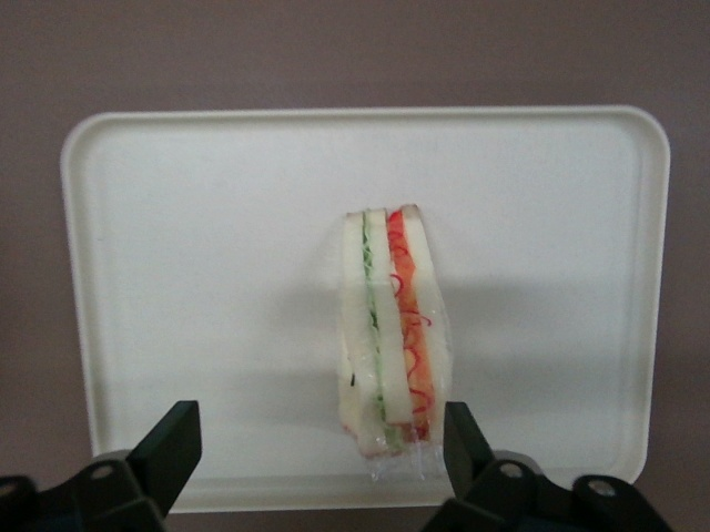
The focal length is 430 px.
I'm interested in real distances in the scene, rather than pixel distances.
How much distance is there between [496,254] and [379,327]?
119mm

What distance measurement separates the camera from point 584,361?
0.296 m

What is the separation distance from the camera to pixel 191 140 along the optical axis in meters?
0.272

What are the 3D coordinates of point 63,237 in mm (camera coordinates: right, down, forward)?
(-194, -22, 282)

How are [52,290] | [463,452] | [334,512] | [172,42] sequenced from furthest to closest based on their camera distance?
[334,512], [52,290], [172,42], [463,452]

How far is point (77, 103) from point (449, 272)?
0.262 meters

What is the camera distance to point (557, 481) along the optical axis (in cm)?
30.7

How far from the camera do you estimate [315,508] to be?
1.012 feet

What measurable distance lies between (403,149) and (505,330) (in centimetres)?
13.9

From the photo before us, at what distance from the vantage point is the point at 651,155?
0.279 meters

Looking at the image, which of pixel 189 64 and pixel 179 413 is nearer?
pixel 179 413

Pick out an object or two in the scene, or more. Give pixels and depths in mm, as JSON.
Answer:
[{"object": "sandwich", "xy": [391, 334], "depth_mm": 206}, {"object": "tray", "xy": [168, 278], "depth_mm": 284}]

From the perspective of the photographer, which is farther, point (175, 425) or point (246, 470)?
point (246, 470)

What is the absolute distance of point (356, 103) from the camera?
271 millimetres

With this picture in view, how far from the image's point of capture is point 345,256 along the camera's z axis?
231mm

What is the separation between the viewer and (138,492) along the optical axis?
10.0cm

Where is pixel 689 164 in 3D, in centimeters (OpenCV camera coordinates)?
(21.7, -7.0, 28.0)

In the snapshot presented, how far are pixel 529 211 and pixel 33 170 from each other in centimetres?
32.3
